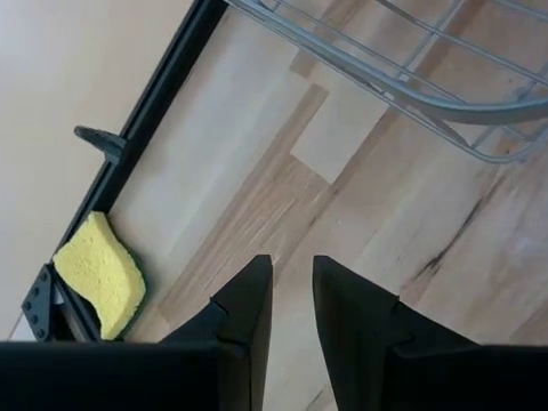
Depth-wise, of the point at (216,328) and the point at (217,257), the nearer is the point at (216,328).
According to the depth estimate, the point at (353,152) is 25.4 centimeters from the camera.
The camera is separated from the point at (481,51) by 22.1 centimeters.
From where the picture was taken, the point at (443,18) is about 23.5 centimeters away.
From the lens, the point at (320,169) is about 26.4 centimeters away.
